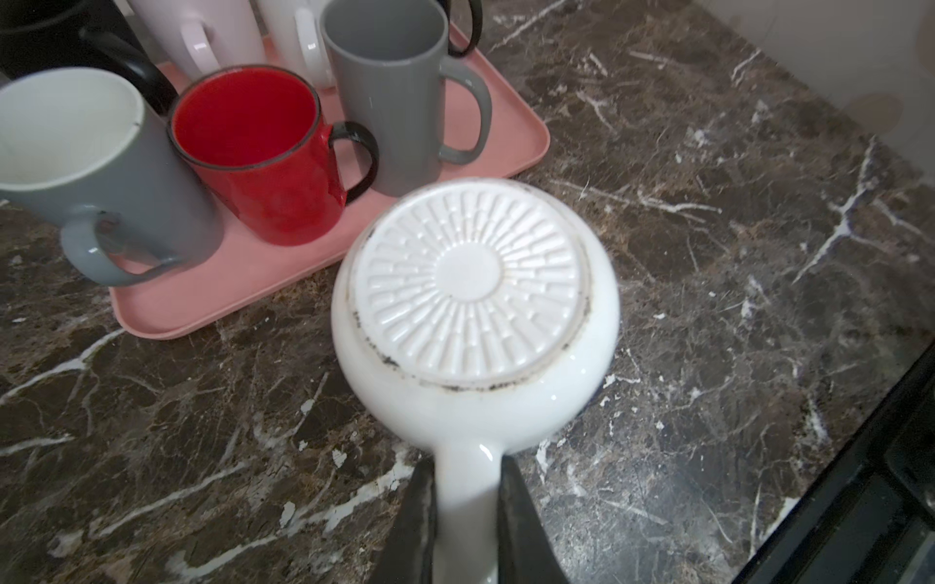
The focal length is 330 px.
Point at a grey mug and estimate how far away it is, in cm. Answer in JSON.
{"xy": [394, 65], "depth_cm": 19.2}
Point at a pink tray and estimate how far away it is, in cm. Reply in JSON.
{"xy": [167, 307], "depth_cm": 23.7}
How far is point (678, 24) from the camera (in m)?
0.45
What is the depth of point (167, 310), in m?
0.24
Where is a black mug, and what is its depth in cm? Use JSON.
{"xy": [76, 45], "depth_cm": 20.9}
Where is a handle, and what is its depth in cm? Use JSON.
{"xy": [456, 71], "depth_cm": 21.2}
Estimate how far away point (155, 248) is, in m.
0.21
